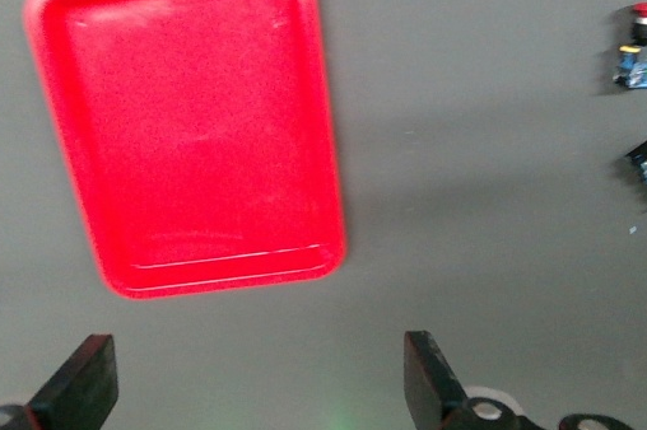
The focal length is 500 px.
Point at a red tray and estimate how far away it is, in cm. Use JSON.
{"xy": [182, 74], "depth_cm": 49.1}
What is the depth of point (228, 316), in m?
0.582
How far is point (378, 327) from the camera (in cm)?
58.5
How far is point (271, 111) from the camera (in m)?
0.502
